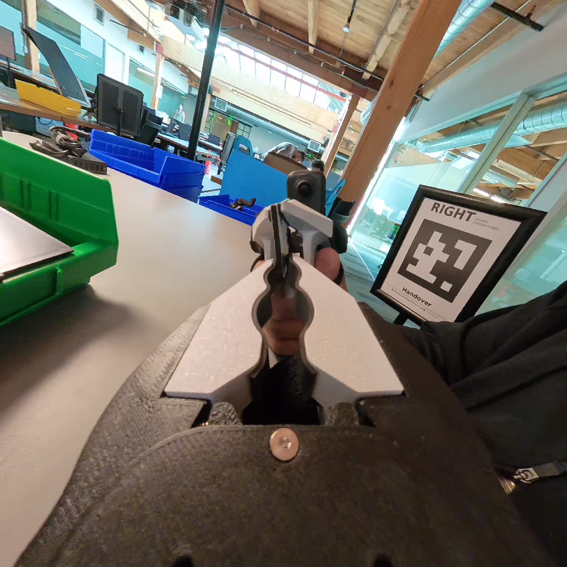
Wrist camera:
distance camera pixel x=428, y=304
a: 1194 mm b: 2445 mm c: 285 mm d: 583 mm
d
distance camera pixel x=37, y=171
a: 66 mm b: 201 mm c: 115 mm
b
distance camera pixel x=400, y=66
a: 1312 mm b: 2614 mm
a
